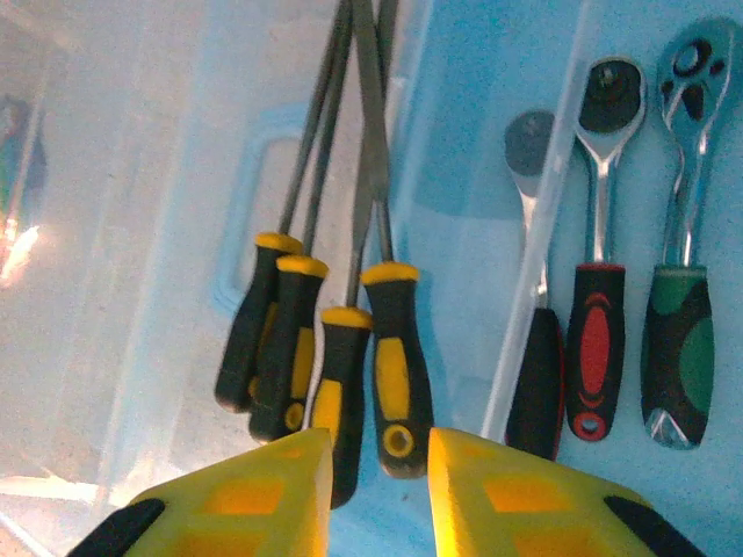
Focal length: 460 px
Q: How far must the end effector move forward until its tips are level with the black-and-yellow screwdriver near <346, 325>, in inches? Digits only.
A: 1.9
